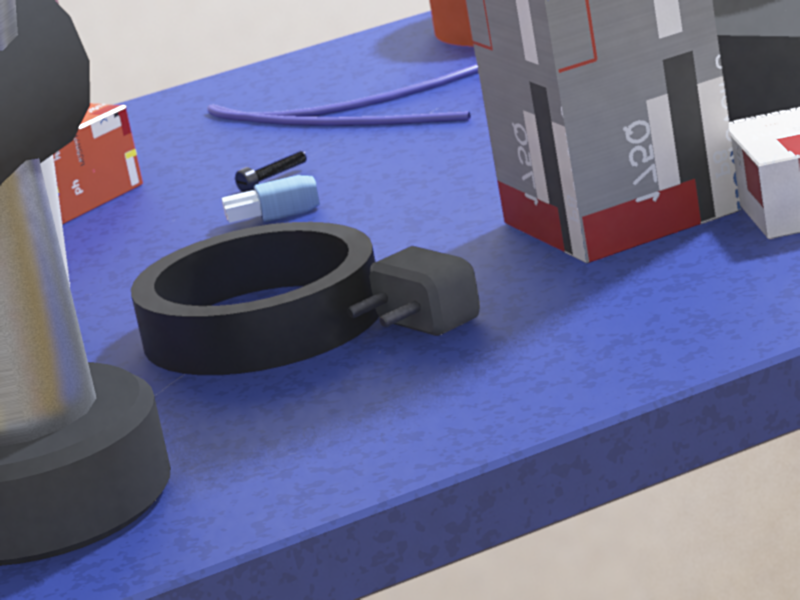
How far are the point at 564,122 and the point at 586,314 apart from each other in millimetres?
77

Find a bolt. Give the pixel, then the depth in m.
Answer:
(272, 169), 1.126 m

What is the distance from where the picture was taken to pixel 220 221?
1.092 metres

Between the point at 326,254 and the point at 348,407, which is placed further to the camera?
the point at 326,254

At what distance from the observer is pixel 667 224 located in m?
0.975

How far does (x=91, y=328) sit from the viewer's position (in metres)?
0.995

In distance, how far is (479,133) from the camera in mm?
1144

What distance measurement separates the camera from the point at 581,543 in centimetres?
181.6

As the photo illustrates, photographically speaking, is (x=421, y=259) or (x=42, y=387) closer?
(x=42, y=387)

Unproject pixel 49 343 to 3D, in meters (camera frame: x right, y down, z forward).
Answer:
(-0.112, 0.014, 0.803)

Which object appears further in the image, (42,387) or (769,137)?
(769,137)

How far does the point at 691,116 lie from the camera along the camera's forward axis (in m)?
0.968

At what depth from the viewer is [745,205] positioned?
983 millimetres

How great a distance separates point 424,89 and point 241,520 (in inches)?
17.97

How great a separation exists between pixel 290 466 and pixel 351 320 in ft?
0.355

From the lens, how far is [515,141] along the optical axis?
98.9cm

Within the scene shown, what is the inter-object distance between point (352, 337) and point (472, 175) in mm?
177

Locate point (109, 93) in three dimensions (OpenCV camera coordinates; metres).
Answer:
(-0.182, -0.130, 1.572)
